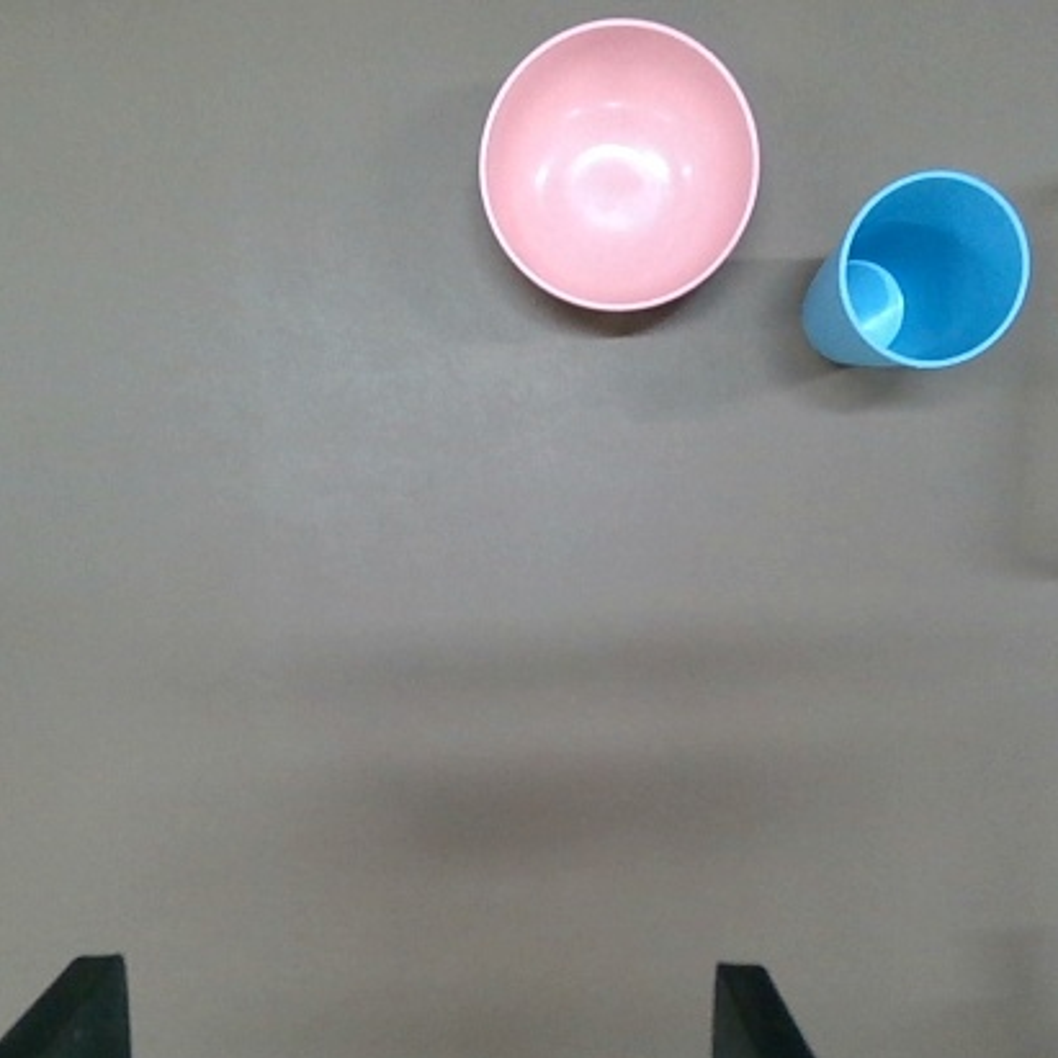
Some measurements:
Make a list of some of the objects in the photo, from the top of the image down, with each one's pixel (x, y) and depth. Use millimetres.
- pink bowl: [619, 160]; 518 mm
- blue cup: [933, 271]; 499 mm

